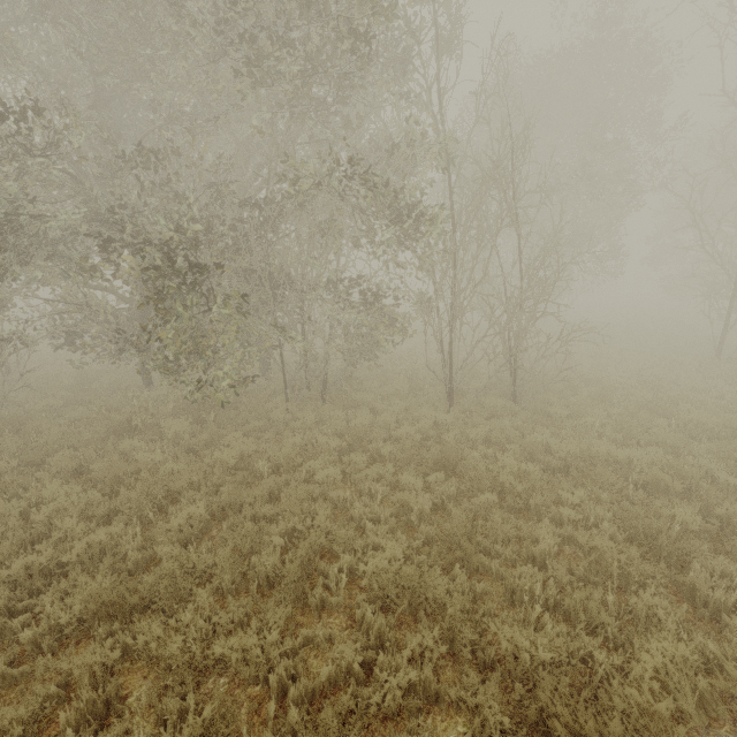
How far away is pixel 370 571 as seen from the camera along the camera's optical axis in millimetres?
4539

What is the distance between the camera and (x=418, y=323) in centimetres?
2683

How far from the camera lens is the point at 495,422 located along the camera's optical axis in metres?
8.82

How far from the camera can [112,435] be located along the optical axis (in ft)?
29.7

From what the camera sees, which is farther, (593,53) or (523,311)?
(593,53)

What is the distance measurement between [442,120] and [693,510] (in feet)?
30.8

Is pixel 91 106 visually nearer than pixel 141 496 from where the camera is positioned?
No

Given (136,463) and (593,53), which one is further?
(593,53)

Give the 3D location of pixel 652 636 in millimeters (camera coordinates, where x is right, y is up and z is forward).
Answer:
(2925, -2759, 3797)

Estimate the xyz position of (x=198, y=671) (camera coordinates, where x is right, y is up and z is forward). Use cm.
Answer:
(-169, -303, 368)

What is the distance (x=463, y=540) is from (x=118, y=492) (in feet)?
21.1

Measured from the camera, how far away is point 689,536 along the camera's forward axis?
543cm

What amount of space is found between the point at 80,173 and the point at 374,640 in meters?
12.6

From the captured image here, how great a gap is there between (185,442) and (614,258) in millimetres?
25626

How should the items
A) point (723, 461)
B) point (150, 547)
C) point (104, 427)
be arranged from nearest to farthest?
point (150, 547), point (723, 461), point (104, 427)

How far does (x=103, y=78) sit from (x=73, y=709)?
12937 mm

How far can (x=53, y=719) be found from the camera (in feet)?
11.2

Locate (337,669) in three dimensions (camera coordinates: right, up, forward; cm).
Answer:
(-31, -306, 374)

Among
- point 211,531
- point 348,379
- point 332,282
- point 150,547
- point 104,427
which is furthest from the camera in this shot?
point 348,379

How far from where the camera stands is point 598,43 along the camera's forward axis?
17.8 meters

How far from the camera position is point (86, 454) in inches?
308

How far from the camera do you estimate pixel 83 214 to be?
8445 millimetres
